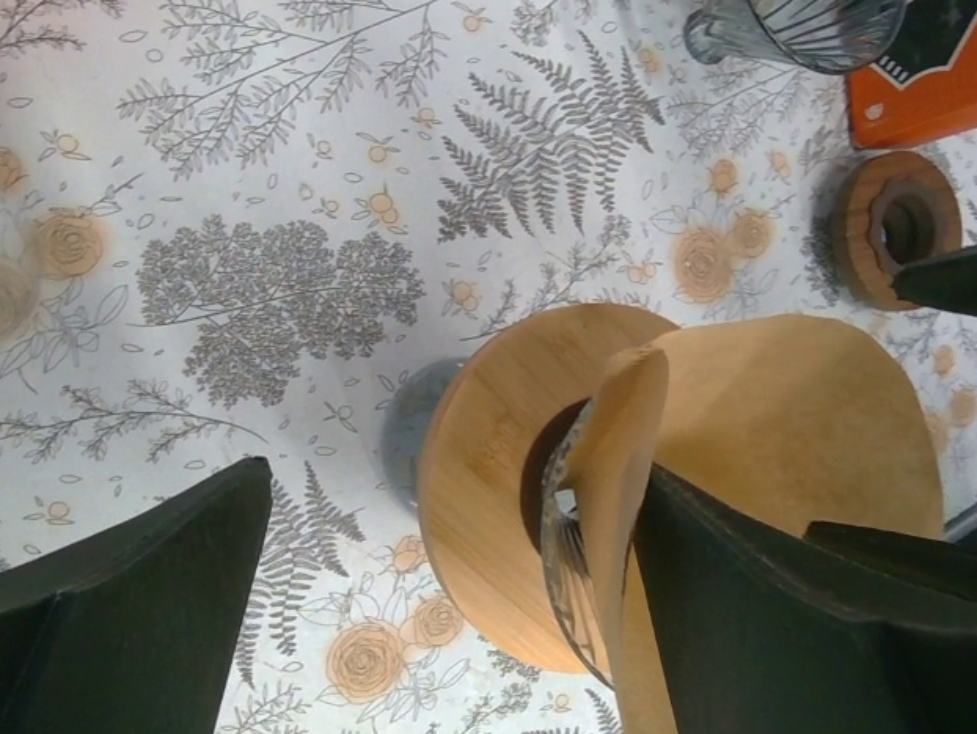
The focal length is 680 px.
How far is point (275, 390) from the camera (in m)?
0.320
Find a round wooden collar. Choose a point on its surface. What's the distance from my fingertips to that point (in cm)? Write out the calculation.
Where the fingertips would meet: pixel (450, 470), depth ≈ 14.9 cm
Round wooden collar: pixel (533, 373), depth ≈ 20.8 cm
Forward = object depth - fingertip depth = 20.8 - 14.9 = 5.9 cm
Right of the fingertips ≈ 2.5 cm
Down from the fingertips ≈ -2.2 cm
Straight-line distance = sqrt(forward^2 + right^2 + down^2) = sqrt(5.9^2 + 2.5^2 + (-2.2)^2) = 6.8 cm
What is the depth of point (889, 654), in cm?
6.0
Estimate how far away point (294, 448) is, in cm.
32.4
